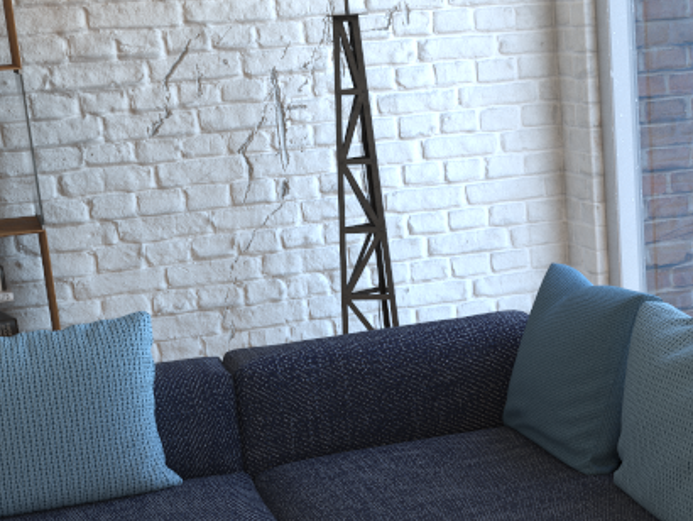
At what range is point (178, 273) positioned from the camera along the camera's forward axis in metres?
4.41

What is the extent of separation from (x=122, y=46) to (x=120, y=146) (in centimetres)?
27

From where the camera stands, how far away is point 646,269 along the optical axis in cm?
436

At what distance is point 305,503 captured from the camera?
315 centimetres

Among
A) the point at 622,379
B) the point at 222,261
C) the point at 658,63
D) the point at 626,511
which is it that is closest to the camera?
the point at 626,511

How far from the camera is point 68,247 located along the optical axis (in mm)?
4333

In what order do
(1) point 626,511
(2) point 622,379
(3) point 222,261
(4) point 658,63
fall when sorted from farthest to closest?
1. (3) point 222,261
2. (4) point 658,63
3. (2) point 622,379
4. (1) point 626,511

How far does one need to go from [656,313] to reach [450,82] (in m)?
1.74

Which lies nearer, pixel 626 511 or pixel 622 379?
pixel 626 511

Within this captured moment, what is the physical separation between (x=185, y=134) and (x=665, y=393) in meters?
2.03

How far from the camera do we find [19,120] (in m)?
4.26

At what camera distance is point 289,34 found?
440 cm

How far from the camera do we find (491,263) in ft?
15.2

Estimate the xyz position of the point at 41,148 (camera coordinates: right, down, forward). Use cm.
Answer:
(-83, -30, 428)

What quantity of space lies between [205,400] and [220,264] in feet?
3.45

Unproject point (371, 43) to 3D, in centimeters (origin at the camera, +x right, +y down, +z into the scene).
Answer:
(8, -64, 446)

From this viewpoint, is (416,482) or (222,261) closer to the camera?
(416,482)

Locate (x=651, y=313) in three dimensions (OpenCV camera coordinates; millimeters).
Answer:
(618, 106, 2950)

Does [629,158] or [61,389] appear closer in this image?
[61,389]

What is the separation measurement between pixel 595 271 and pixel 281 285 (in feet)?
3.13

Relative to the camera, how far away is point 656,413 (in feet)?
9.04

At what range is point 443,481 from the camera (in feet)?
10.3

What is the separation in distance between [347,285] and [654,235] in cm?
91
